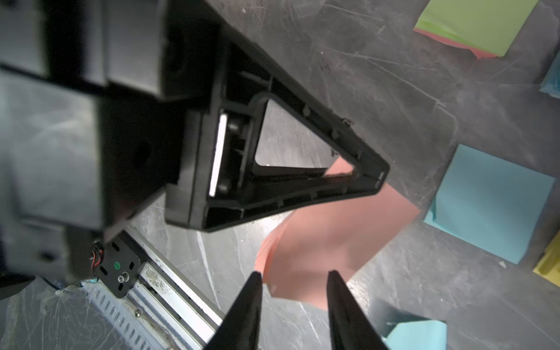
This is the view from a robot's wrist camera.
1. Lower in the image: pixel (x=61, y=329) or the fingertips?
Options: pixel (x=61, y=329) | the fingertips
pixel (x=61, y=329)
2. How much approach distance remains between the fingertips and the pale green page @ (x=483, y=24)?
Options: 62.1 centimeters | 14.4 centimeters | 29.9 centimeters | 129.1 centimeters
14.4 centimeters
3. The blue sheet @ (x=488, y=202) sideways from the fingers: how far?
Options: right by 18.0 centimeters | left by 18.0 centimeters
right by 18.0 centimeters
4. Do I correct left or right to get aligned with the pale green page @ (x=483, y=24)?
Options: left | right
right
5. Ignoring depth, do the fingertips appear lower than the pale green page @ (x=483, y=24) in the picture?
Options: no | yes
yes
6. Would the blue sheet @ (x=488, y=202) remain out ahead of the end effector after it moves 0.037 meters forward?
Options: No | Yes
Yes
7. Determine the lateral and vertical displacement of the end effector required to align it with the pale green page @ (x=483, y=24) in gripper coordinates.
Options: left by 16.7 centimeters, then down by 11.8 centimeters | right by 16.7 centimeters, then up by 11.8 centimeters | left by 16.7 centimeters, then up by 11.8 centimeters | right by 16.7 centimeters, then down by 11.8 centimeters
right by 16.7 centimeters, then up by 11.8 centimeters
